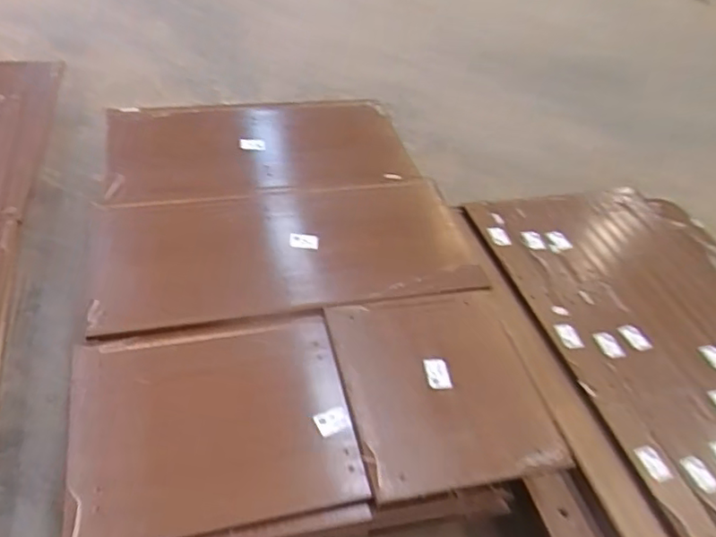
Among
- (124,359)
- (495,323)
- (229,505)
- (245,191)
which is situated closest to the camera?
(229,505)

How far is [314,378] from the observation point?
116.1cm

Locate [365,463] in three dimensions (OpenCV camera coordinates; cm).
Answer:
(1.1, 33.1, 103.9)

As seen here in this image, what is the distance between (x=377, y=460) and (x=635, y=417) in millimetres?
565

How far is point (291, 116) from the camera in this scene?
1.642 metres

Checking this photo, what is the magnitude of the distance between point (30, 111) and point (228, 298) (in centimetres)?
104.6

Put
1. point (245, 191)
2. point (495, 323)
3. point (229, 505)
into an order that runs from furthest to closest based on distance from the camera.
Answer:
point (245, 191) > point (495, 323) > point (229, 505)

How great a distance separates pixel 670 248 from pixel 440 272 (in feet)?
2.668

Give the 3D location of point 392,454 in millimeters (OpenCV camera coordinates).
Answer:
(60, 327, 1081)

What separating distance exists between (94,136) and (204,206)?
0.762 meters

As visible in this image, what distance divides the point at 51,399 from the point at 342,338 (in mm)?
654

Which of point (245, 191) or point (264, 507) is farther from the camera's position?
point (245, 191)

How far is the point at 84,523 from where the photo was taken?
0.911m

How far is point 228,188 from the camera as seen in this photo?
4.878 feet

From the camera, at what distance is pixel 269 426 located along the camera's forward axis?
3.518ft

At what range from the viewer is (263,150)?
156.9cm

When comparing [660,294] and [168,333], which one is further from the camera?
[660,294]

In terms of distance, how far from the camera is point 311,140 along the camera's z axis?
5.228ft

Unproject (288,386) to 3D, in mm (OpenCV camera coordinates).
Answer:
(-133, 221, 1135)

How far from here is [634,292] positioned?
1613 mm

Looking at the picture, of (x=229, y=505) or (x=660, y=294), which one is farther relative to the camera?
(x=660, y=294)

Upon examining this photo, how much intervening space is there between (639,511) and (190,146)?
1.283 metres

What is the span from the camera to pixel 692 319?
5.149 ft
